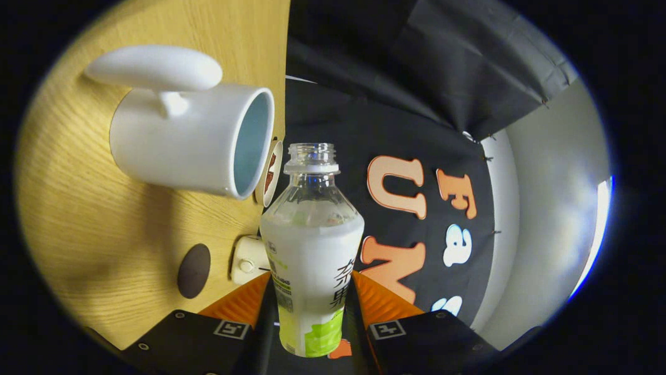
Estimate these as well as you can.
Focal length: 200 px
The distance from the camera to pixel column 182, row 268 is 6.0 inches.
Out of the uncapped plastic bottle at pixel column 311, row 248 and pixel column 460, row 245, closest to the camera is the uncapped plastic bottle at pixel column 311, row 248.
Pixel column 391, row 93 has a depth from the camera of 35.2 inches.
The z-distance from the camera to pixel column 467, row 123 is 40.2 inches.
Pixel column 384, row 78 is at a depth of 31.9 inches.
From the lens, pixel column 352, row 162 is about 30.9 inches away.
